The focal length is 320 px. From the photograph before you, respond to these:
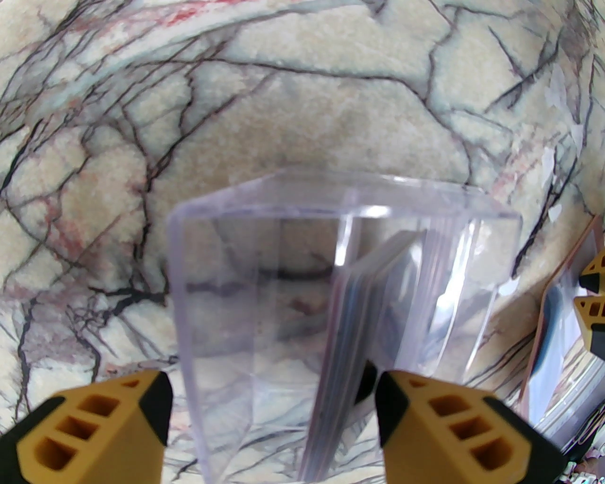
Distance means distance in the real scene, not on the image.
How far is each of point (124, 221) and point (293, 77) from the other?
0.088 metres

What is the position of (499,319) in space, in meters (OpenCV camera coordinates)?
(0.130, 0.051, 0.140)

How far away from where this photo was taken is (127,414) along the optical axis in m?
0.061

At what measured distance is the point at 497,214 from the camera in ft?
0.387

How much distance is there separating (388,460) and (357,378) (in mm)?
38

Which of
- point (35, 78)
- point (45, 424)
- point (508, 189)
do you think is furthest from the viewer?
point (508, 189)

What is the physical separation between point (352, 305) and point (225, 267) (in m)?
0.071

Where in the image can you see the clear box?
(264, 283)

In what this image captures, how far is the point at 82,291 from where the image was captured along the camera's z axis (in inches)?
5.00

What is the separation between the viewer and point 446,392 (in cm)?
6.8

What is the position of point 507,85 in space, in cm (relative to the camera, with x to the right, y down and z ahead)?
(11.3, -7.1, 10.5)

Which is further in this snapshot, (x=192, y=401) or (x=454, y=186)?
(x=192, y=401)

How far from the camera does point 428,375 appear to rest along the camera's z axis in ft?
0.481

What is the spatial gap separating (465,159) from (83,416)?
16.2 centimetres

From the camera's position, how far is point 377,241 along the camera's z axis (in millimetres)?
124

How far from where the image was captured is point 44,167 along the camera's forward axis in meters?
0.111

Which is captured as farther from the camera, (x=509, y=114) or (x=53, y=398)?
(x=509, y=114)

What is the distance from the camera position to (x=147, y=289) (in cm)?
12.7
